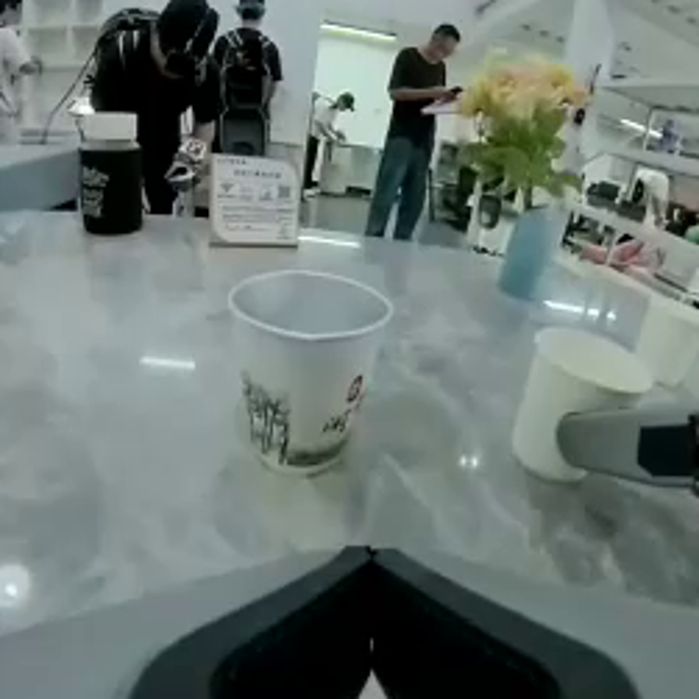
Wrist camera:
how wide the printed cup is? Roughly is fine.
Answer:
Somewhere near 61 mm.
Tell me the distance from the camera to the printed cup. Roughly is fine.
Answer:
It's about 171 mm away.
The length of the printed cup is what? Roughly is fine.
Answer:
Maybe 99 mm.
